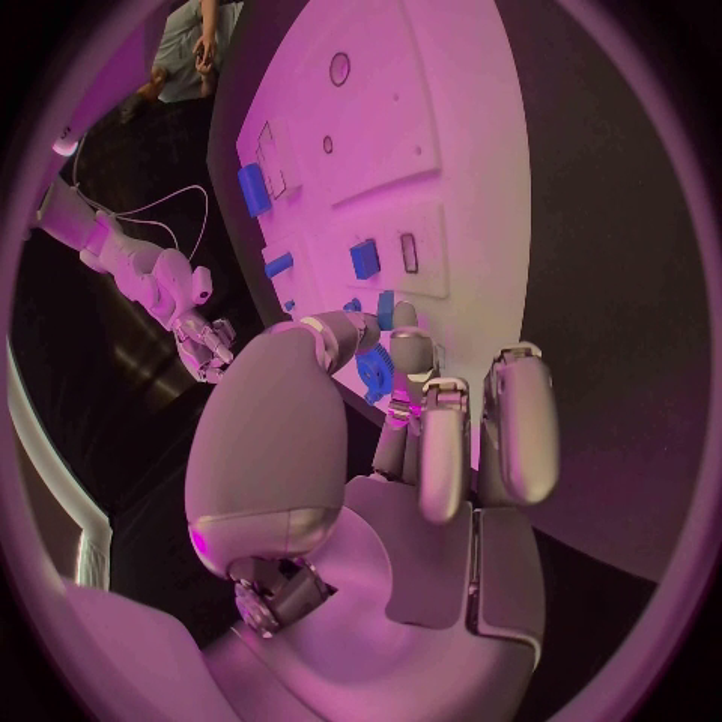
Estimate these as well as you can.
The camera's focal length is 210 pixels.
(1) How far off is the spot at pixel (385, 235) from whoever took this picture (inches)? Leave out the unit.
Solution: 5.5
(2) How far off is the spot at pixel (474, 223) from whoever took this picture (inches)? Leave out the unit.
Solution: 3.9
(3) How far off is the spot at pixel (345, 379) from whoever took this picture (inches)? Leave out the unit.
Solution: 13.8
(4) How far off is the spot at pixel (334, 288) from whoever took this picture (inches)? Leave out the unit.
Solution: 9.3
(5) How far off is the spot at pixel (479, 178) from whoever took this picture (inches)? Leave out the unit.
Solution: 3.3
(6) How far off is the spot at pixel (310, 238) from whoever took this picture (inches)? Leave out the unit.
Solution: 8.6
